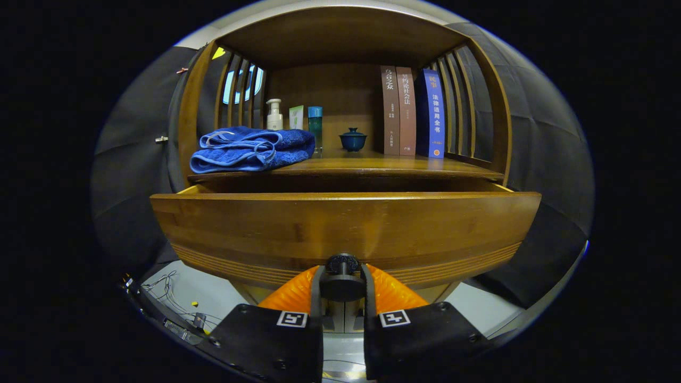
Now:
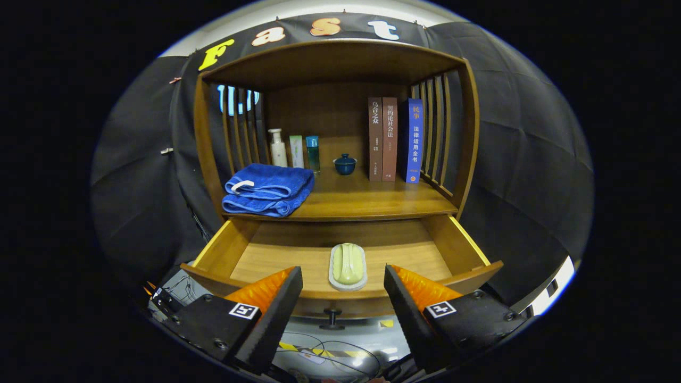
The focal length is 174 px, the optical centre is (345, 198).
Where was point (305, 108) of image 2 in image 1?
[309, 85]
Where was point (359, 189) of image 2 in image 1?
[371, 157]
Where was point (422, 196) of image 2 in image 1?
[455, 164]
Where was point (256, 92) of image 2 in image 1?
[260, 69]
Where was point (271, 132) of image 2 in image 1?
[269, 102]
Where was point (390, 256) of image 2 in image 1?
hidden
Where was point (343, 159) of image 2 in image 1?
[351, 133]
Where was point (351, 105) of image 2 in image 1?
[360, 83]
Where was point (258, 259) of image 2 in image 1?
hidden
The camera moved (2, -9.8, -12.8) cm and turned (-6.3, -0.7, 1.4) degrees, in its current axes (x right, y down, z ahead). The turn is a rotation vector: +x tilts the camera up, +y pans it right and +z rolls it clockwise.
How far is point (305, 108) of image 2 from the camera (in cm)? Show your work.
Same point in image 1: (309, 85)
Lens distortion: too large to triangulate
Depth by eye ≈ 51.7 cm
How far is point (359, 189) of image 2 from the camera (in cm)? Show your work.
Same point in image 1: (371, 157)
Lens distortion: too large to triangulate
Depth by eye ≈ 43.6 cm
